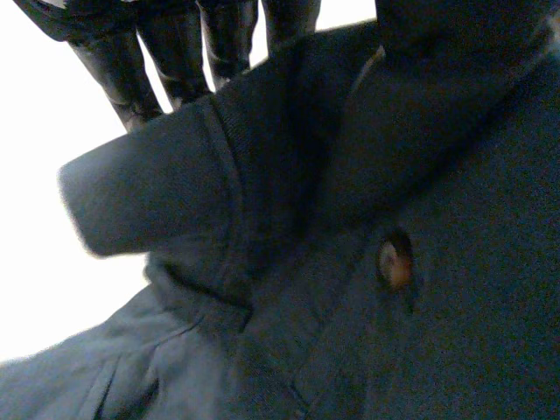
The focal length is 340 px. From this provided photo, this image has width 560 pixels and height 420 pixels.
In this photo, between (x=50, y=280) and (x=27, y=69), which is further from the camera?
(x=27, y=69)

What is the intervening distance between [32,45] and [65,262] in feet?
1.61

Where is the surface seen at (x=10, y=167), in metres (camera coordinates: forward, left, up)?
(0.599, 0.477, 0.080)

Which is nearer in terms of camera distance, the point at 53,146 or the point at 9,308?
the point at 9,308

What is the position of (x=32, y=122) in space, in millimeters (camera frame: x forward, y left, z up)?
(652, 476, 173)

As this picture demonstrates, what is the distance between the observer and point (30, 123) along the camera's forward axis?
2.128 ft

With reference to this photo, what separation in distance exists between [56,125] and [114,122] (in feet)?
0.36

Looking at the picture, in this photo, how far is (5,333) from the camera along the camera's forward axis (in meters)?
0.51

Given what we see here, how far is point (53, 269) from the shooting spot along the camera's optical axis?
56.9cm

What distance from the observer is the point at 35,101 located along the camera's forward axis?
2.204 feet

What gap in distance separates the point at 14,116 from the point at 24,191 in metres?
0.16

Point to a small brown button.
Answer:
(394,263)

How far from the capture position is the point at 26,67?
0.69 metres

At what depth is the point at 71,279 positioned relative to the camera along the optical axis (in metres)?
0.57

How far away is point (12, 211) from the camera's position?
574 millimetres

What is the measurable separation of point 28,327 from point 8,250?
0.423 ft

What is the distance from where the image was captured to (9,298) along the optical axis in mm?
526
